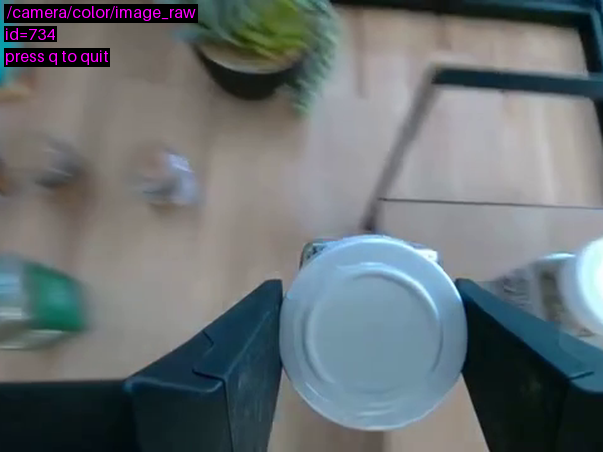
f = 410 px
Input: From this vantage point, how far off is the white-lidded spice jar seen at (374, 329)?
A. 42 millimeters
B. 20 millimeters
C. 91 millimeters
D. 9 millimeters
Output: C
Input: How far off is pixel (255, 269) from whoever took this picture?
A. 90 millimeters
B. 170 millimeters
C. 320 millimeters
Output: C
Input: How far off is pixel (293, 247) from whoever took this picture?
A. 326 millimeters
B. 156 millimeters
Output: A
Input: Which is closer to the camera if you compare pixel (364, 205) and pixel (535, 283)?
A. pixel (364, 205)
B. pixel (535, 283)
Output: B
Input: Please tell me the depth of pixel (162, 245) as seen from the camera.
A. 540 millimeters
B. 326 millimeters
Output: B
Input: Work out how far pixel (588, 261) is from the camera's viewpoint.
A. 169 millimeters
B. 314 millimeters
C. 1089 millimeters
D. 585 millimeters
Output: A
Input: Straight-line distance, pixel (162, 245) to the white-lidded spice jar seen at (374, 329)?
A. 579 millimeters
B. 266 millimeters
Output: B
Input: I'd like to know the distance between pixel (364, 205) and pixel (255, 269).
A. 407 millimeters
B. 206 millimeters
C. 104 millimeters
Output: C
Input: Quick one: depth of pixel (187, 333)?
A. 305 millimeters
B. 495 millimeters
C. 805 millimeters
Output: A
